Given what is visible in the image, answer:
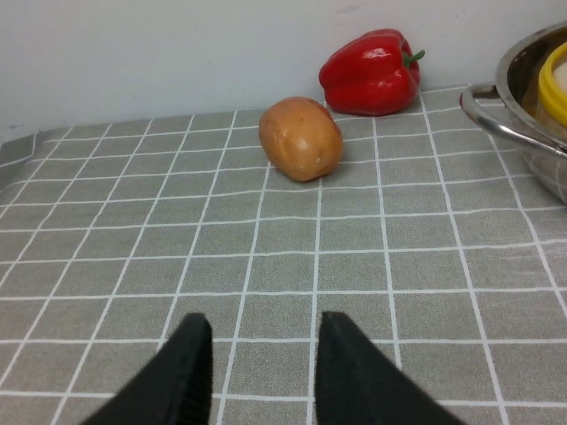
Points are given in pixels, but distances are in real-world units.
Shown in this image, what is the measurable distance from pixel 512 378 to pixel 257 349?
0.444 ft

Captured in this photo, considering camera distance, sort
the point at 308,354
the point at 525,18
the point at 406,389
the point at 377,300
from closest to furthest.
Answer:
the point at 406,389 → the point at 308,354 → the point at 377,300 → the point at 525,18

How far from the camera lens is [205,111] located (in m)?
0.579

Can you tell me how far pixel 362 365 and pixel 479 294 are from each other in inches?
10.18

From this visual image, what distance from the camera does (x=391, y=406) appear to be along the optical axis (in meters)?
0.079

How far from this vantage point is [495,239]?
0.363 metres

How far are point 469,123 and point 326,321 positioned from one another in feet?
1.362

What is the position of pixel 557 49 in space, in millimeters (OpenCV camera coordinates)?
(203, -121, 412)

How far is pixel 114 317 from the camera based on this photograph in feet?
1.130

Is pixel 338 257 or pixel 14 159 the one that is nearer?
pixel 338 257

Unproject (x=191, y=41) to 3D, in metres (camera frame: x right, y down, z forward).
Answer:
(-0.093, -0.172, 0.533)

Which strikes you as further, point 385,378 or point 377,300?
point 377,300

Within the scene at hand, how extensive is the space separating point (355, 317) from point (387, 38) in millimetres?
275

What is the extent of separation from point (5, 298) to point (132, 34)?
0.959ft

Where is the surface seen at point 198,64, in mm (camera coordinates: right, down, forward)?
(-88, -153, 548)

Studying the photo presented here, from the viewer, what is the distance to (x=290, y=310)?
0.332 metres

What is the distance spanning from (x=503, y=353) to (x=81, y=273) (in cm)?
28.2

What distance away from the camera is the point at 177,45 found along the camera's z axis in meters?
0.536

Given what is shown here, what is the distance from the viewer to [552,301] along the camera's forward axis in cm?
31.7

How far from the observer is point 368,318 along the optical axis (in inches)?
12.63

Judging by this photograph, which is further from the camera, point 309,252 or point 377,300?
point 309,252

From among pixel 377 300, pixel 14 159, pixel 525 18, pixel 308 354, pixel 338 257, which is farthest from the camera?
pixel 14 159

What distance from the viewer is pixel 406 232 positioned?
1.242ft
